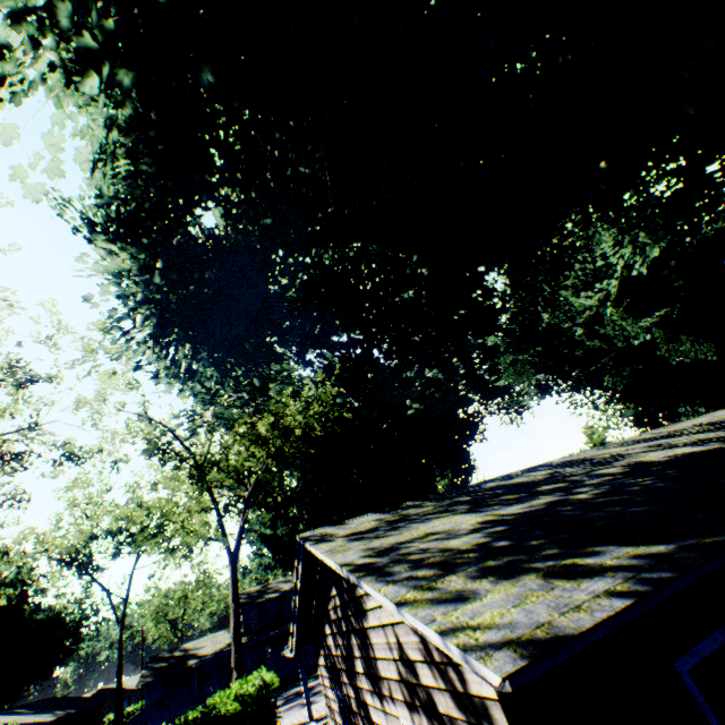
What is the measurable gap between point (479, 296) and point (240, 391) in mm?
9146

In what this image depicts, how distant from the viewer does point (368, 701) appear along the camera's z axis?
6.70 meters

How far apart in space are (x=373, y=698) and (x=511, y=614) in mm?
5393

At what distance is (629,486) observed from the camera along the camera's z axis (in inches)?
240

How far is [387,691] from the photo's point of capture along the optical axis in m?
5.73

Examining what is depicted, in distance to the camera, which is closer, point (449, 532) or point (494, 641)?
point (494, 641)

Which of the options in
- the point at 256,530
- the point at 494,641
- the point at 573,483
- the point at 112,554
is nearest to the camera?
the point at 494,641

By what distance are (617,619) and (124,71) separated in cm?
774

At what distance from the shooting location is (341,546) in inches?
251

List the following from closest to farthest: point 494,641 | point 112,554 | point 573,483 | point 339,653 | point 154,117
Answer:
point 494,641, point 154,117, point 573,483, point 339,653, point 112,554

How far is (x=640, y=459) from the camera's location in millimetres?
8312

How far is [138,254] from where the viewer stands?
211 inches

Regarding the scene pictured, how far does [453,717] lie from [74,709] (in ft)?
167

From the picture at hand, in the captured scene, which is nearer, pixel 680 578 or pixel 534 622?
pixel 534 622

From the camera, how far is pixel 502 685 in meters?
2.36

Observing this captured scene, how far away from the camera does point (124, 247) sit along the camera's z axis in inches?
203

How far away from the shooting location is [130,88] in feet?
15.6

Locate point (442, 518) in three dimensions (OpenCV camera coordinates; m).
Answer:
(1.51, 2.94, 6.84)

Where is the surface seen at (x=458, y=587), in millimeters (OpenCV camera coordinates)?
(961, 2257, 3639)

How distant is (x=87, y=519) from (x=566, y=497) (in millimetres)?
57729

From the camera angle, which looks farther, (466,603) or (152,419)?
(152,419)

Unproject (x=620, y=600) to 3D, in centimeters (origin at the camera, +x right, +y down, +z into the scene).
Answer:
(196, 181, 275)

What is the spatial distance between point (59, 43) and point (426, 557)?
9.06 meters
